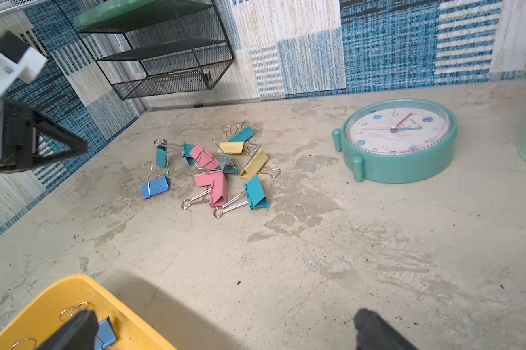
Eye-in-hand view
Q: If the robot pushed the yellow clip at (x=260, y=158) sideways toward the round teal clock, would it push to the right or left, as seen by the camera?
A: Right
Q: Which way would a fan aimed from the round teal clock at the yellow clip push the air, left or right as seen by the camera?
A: Left
